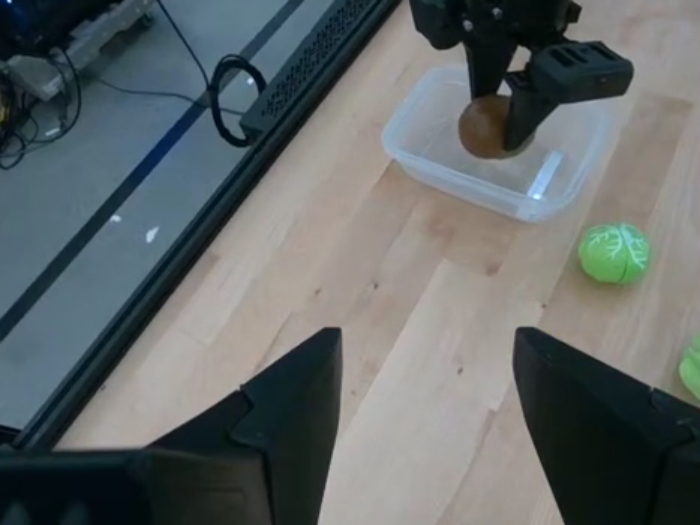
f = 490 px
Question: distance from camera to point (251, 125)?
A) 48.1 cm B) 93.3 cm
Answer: B

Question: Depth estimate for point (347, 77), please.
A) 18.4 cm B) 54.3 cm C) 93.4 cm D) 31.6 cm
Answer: B

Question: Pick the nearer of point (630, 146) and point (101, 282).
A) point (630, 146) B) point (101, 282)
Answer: A

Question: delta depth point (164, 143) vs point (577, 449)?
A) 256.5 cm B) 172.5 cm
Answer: B

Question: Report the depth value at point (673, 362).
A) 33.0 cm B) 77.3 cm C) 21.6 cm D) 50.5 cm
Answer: A

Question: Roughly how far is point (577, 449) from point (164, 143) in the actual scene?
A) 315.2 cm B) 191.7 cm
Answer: B

